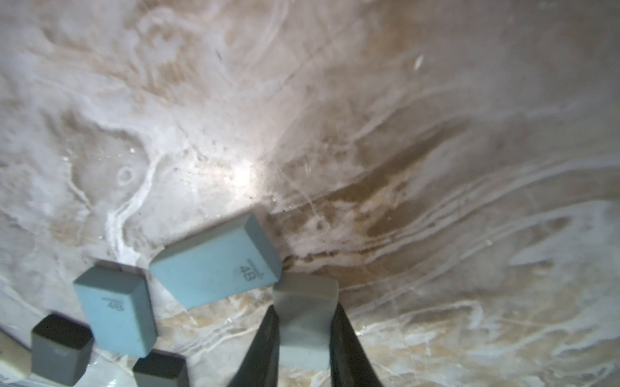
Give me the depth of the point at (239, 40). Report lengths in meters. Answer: About 0.057 m.
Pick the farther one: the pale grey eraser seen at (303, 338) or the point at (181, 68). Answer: the pale grey eraser seen at (303, 338)
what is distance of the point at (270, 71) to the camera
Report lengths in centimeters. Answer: It's roughly 6.0 cm from the lens.
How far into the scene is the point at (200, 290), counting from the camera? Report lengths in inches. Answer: Estimated at 3.3 in.
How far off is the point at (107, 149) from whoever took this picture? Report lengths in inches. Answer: I'd estimate 2.9 in.
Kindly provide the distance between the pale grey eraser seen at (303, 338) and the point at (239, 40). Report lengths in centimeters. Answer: About 10.0 cm.
